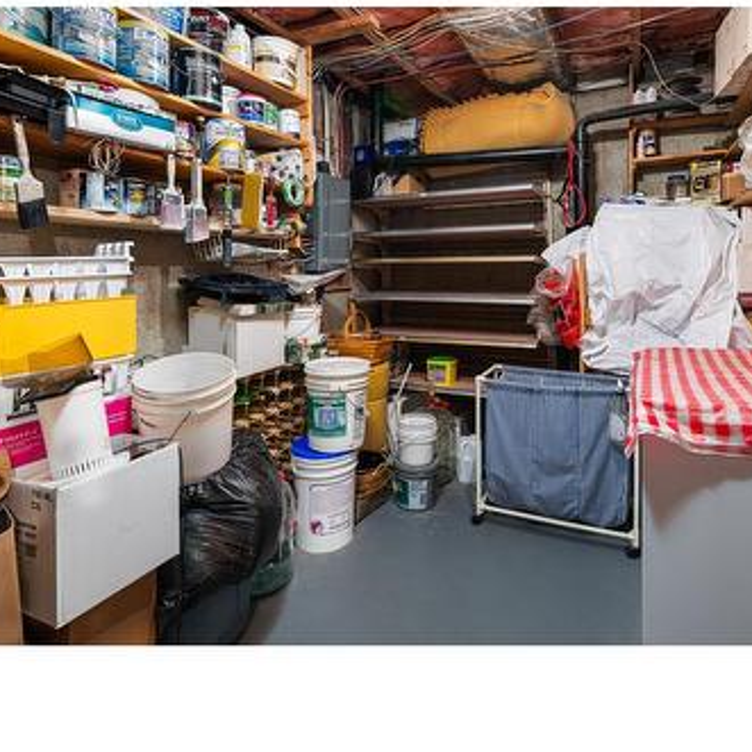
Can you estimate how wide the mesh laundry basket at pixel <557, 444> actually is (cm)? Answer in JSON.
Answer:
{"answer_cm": 74}
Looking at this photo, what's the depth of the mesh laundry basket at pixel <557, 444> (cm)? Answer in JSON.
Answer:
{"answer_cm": 249}
